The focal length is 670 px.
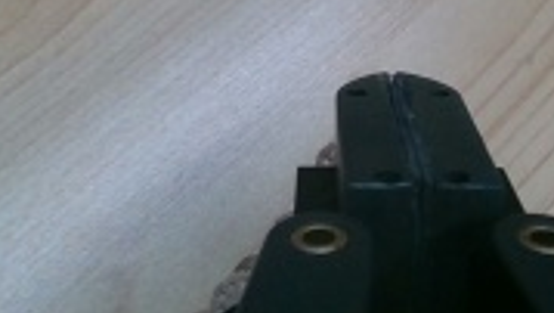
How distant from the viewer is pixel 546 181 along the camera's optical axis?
147 millimetres

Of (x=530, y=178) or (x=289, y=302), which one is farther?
(x=530, y=178)

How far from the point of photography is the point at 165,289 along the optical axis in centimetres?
13.3

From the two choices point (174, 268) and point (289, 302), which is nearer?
point (289, 302)

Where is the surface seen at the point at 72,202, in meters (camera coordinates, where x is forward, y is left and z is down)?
(0.138, 0.040, 0.009)

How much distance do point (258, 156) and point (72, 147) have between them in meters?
0.04

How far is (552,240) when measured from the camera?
0.07 meters

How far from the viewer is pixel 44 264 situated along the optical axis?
133mm

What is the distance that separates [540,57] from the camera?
0.16 meters

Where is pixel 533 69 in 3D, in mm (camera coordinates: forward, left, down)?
(156, -62, -21)

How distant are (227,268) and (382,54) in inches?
2.36

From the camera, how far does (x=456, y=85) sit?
0.15 meters

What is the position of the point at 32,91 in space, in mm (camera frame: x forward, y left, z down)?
(145, 51, -14)

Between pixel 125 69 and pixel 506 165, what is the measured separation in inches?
3.41

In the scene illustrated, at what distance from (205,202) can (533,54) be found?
0.09 m

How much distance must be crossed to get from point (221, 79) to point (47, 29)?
1.57 inches

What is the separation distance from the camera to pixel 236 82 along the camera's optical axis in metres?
0.15

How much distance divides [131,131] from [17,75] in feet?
0.09

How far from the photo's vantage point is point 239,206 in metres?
0.14

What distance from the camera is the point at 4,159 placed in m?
0.14
